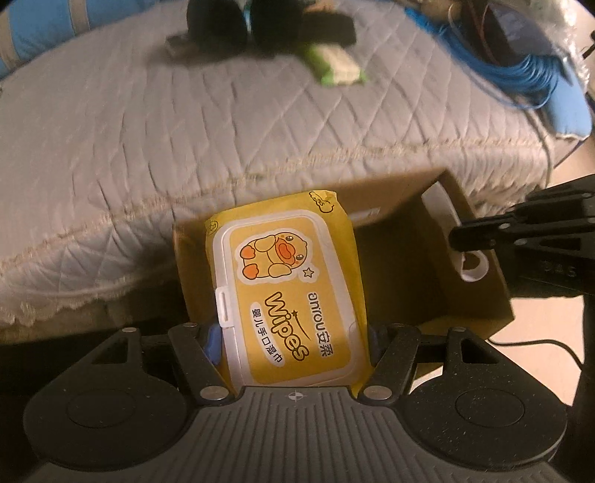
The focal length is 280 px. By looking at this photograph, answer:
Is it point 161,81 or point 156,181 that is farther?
point 161,81

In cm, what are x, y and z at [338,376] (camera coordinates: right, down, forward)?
(1.8, 5.3, 10.2)

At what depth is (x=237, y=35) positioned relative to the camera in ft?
0.917

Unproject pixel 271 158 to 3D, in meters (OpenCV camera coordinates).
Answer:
(-0.022, -0.082, 0.250)

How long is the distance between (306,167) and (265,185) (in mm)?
44

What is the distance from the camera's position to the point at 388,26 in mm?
423

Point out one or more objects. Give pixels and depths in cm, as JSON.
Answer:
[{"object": "yellow wipes pack", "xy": [286, 289], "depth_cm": 11.5}]

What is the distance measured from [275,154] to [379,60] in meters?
0.265

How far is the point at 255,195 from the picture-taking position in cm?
24.8

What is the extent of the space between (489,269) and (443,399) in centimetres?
22.6

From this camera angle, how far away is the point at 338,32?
288 millimetres

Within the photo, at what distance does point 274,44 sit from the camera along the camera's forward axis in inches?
11.26

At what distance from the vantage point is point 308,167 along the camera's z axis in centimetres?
26.1

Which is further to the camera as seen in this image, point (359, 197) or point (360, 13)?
point (360, 13)

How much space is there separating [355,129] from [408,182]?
90 millimetres

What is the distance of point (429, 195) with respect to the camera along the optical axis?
254 millimetres

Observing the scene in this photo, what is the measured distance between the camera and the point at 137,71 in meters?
0.269

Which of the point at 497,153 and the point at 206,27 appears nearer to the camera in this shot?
the point at 206,27
